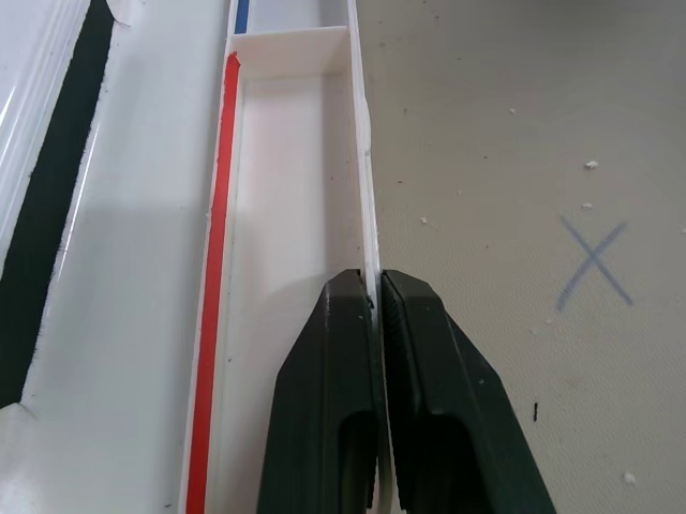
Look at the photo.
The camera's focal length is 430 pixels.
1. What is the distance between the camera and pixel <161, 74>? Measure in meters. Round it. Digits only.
0.13
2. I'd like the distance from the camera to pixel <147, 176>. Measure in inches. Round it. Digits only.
5
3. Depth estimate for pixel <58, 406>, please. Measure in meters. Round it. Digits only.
0.10
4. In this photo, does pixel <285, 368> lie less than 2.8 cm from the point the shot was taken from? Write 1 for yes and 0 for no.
0
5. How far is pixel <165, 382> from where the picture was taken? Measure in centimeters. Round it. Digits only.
10
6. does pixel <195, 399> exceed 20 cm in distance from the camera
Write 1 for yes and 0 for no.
0
